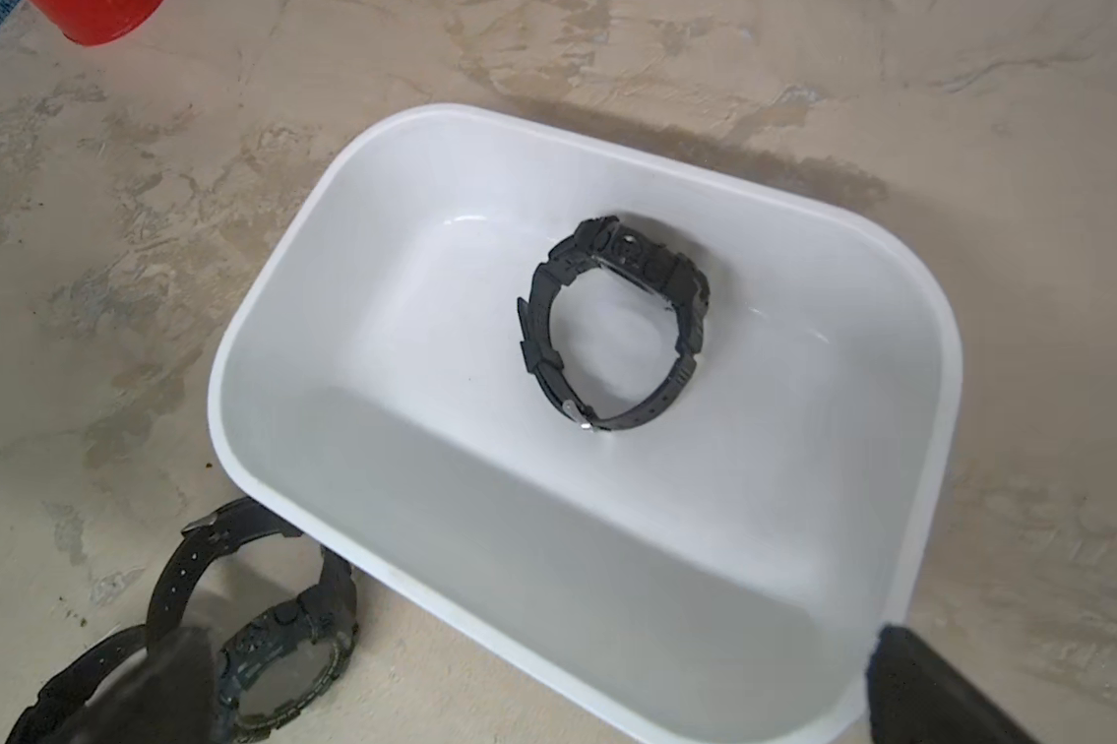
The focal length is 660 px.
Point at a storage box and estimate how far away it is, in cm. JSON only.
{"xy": [266, 345], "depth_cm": 27.8}
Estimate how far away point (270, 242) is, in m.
0.37
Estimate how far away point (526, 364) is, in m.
0.27
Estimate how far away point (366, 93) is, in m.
0.40
